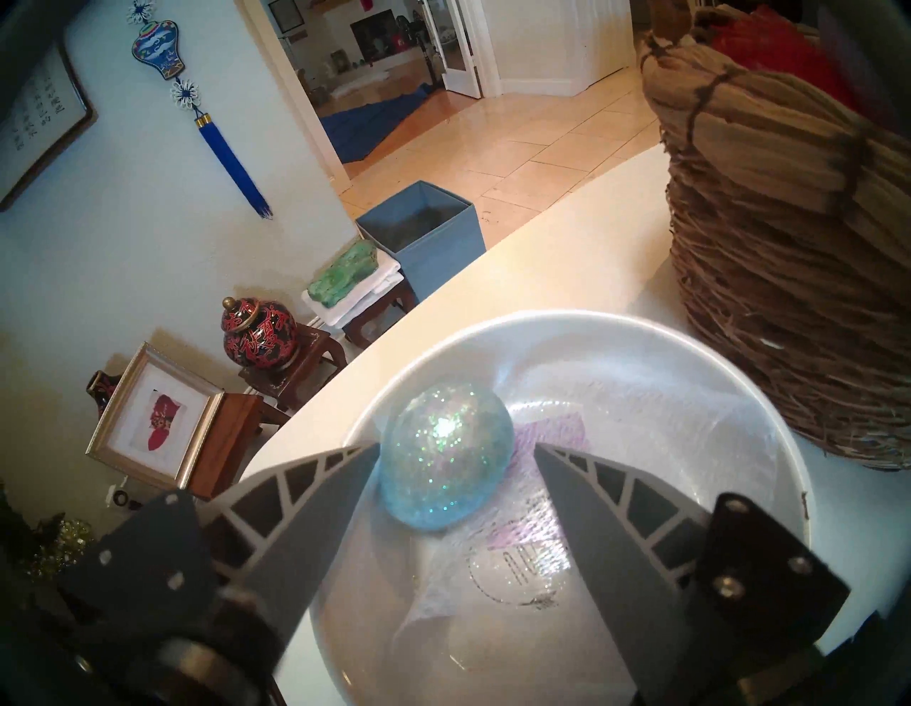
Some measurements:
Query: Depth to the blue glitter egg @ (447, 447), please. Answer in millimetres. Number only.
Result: 105
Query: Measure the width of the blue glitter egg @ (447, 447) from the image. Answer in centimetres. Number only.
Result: 4.3
